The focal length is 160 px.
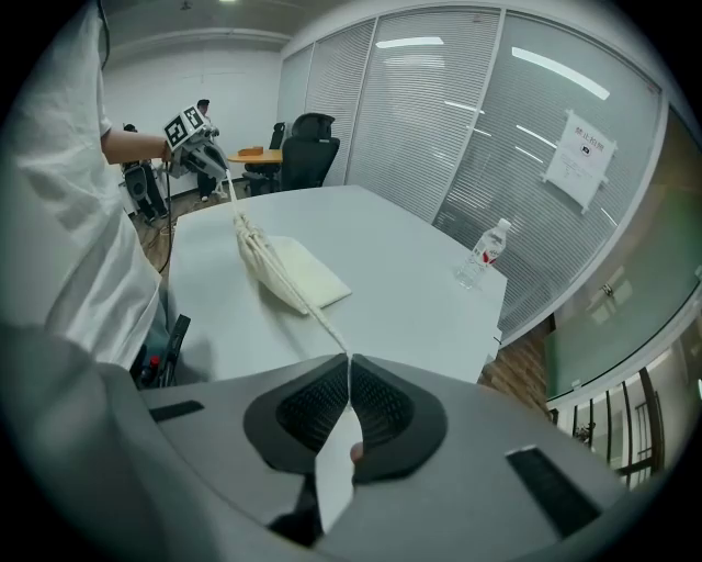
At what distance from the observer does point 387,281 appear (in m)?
0.41

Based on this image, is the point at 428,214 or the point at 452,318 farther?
the point at 428,214

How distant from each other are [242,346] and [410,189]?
1.47m

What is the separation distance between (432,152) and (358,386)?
56.53 inches

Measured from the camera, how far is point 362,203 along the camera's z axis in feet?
2.48

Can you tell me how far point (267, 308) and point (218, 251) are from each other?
9.92 inches

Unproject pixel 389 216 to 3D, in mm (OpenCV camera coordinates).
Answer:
(167, -274, 704)

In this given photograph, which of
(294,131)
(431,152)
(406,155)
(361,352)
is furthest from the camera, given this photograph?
(406,155)

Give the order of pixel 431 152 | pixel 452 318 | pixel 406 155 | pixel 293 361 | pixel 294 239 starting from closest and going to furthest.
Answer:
1. pixel 293 361
2. pixel 452 318
3. pixel 294 239
4. pixel 431 152
5. pixel 406 155

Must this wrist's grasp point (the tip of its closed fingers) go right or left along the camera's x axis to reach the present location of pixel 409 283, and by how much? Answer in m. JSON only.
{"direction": "right", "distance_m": 0.157}

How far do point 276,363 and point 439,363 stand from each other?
293mm

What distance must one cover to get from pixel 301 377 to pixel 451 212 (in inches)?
53.48

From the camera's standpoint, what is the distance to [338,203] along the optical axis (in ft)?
2.32

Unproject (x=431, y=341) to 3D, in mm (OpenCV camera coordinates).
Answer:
(163, 131, 310)

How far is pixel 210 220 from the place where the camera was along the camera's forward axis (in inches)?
18.61

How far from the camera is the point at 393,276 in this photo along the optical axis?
1.409 feet

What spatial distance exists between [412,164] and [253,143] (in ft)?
9.75

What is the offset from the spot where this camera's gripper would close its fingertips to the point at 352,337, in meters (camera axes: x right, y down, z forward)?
(0.007, 0.056, 0.187)

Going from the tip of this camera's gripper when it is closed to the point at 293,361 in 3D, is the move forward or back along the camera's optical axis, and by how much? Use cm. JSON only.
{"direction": "forward", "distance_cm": 13.8}

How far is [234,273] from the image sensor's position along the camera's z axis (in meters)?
0.34

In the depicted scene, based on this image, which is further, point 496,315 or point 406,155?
point 406,155

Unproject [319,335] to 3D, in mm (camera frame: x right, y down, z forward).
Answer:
(-59, 103, 287)

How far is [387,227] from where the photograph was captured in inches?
24.51

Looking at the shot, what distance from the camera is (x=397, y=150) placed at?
3.773 ft

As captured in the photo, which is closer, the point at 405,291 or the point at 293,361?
the point at 293,361

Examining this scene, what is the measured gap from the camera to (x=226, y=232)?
1.450 feet

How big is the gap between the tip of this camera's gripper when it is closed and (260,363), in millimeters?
207
